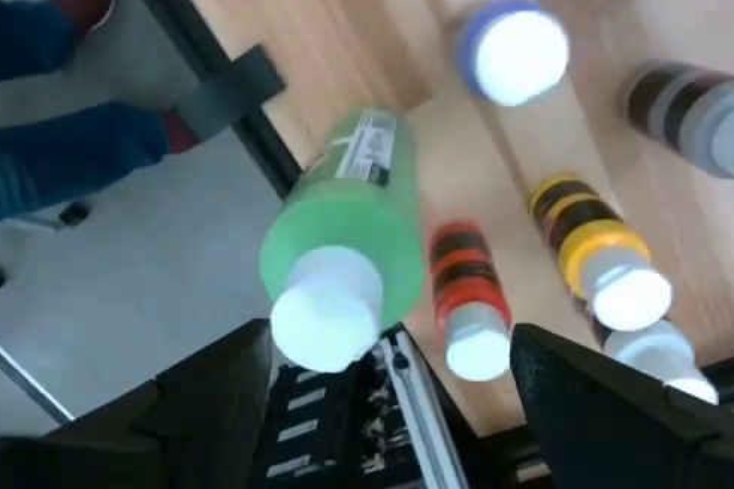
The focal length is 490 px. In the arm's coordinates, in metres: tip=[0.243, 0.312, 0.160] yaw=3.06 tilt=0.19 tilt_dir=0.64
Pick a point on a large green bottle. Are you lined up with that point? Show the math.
Large green bottle: pixel (337, 241)
Going straight down, the gripper lands at: (404, 268)
Gap right in the image ≈ -0.019 m
Gap up in the image ≈ 0.008 m
Image right, in the arm's axes = (cos(yaw), sin(yaw)) = (cos(3.06), sin(3.06)) = (-0.997, 0.082)
Image up, in the arm's axes = (-sin(yaw), cos(yaw)) = (-0.082, -0.997)
Move = gap right × image right + gap up × image up = -0.019 × (-0.997, 0.082) + 0.008 × (-0.082, -0.997) = (0.018, -0.010) m
New position = tip + move = (0.243, 0.312) + (0.018, -0.010) = (0.261, 0.302) m
Length of the move = √(0.018² + (-0.010)²) = 0.021 m
Lined up (within 0.02 m)? 0.021 ≥ 0.02, so no
